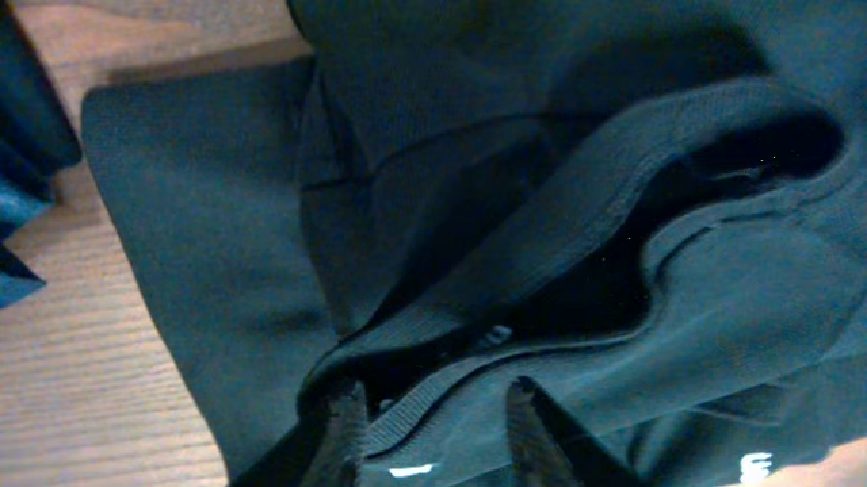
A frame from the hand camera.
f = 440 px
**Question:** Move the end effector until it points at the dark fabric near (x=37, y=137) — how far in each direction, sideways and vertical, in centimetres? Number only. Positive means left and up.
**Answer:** (11, 4)

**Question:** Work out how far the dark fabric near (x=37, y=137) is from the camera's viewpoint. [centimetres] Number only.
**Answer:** 12

